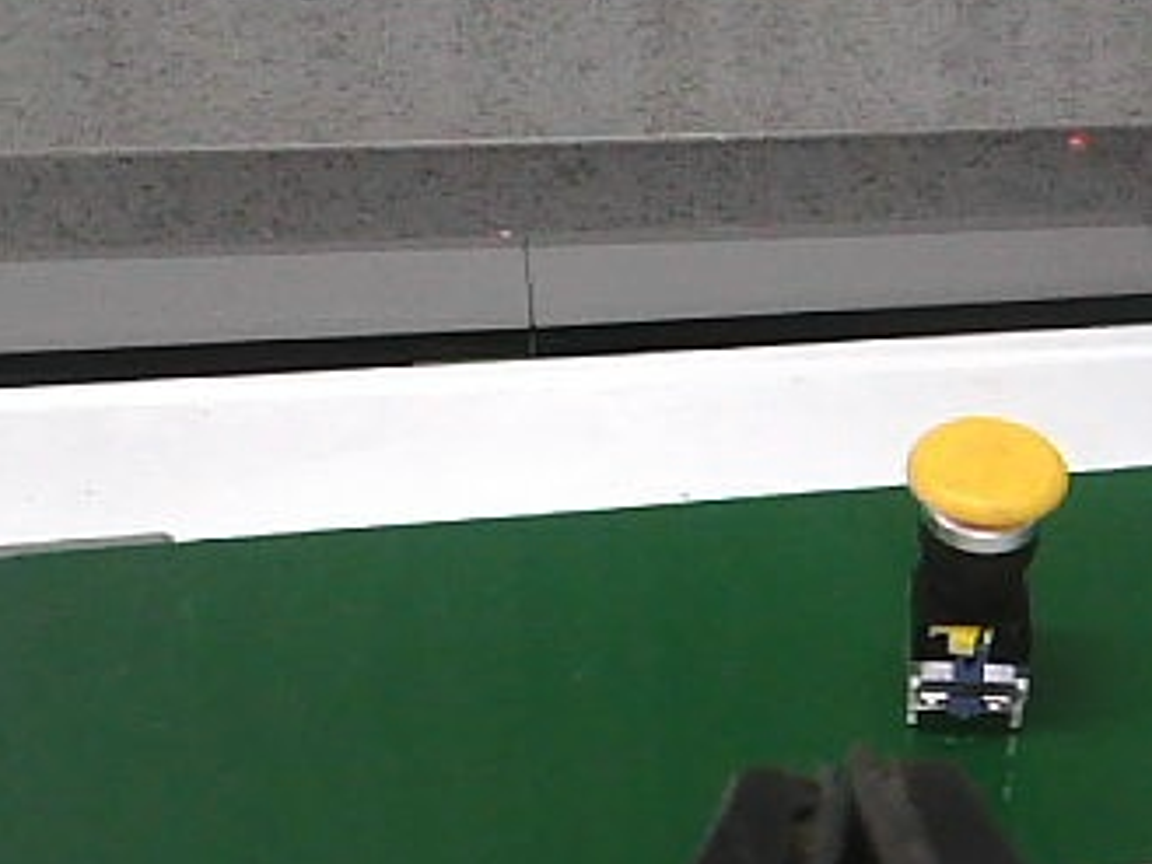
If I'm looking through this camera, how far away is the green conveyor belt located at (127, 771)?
41.5 centimeters

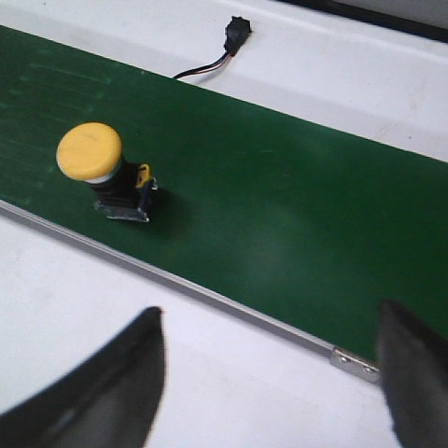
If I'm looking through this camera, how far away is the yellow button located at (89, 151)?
25.7 centimeters

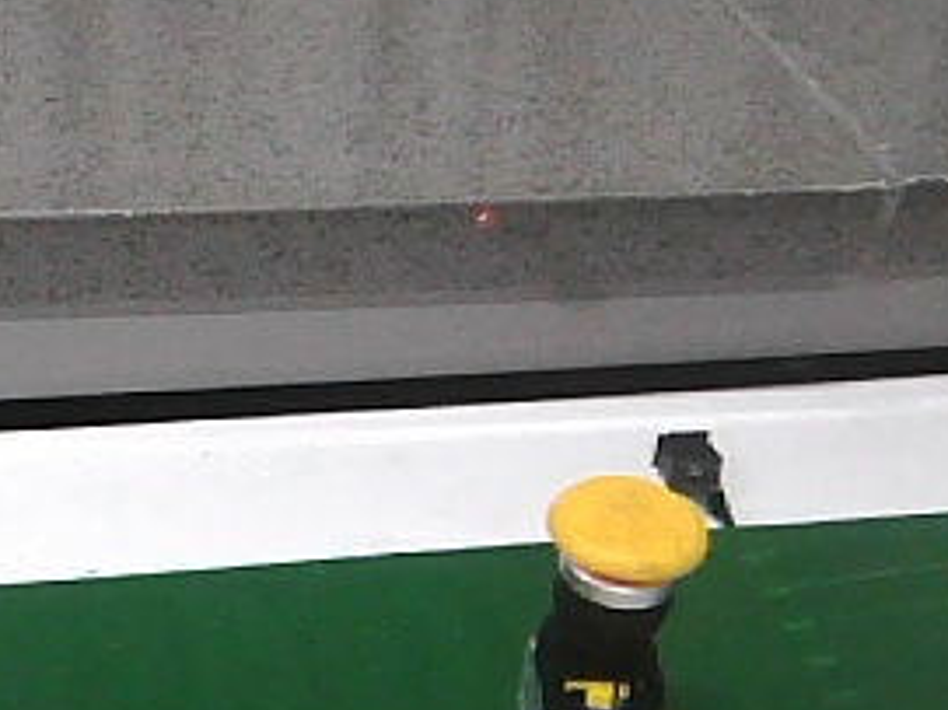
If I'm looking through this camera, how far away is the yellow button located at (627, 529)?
41.5 centimeters

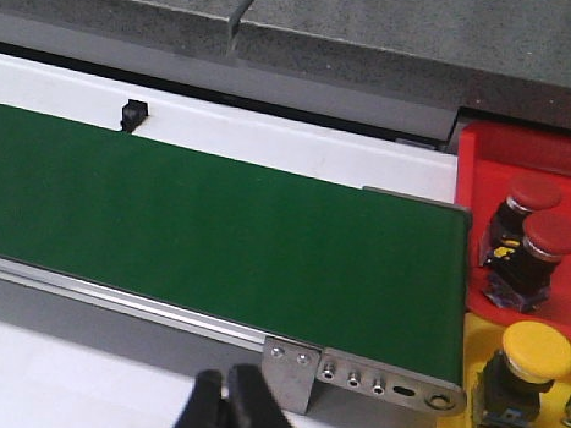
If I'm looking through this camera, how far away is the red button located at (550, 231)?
40.1 centimeters

